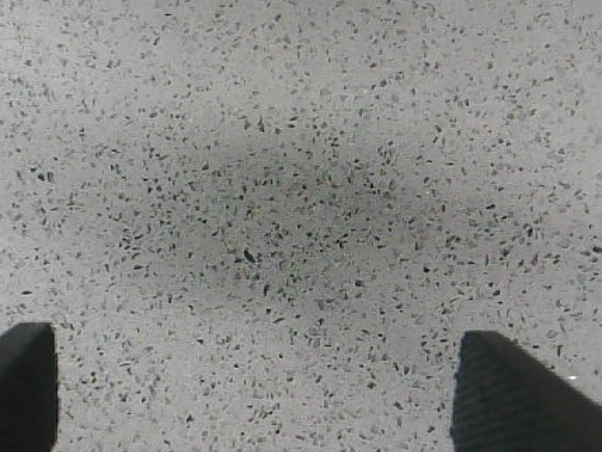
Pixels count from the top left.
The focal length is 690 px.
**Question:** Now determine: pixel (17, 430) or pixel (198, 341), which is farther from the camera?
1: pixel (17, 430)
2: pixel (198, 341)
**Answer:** 2

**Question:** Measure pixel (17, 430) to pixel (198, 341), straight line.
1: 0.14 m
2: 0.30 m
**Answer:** 1

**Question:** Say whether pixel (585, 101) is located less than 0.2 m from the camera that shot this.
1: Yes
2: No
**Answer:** 2

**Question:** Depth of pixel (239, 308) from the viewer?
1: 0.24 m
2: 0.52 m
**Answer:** 1

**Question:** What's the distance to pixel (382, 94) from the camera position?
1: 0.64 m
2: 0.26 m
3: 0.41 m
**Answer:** 2

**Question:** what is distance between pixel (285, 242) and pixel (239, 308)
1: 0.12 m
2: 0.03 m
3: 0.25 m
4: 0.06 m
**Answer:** 2

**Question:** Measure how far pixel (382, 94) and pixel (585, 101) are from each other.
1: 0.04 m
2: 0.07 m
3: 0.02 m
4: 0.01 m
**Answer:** 2

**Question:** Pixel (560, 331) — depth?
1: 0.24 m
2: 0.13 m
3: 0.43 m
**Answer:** 1

